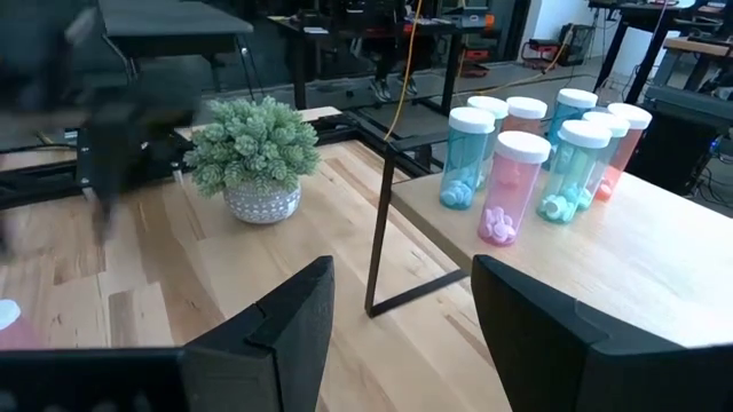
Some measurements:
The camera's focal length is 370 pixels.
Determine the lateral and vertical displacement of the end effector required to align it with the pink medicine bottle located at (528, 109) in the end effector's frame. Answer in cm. Right 9.0 centimetres, up 3.0 centimetres
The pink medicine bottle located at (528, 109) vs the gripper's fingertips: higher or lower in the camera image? Higher
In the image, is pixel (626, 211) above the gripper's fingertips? Yes
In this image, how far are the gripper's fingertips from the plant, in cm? 32.0 centimetres
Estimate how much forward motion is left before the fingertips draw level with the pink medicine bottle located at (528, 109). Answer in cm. 15.4 centimetres
